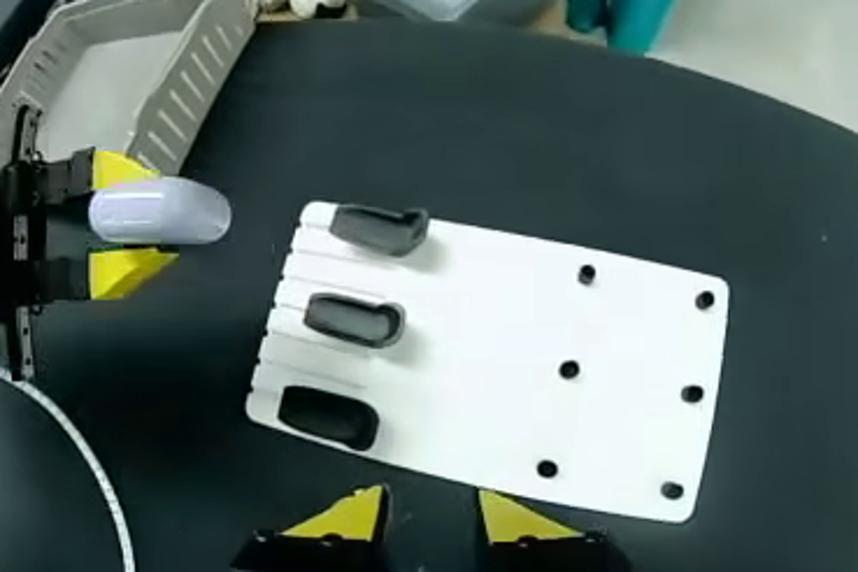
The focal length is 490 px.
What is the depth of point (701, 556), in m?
0.25
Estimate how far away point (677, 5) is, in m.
1.22
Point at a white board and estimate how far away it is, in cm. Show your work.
Location: (475, 403)
Edge pixels: (466, 482), (515, 236)
Span in the image = sqrt((515 - 466)^2 + (482 - 236)^2) = 251 px
True span ≈ 15.7 cm
Depth = focal length * true span / span in the image = 490 * 15.7 / 251 = 30.6 cm
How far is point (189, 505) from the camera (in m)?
0.31
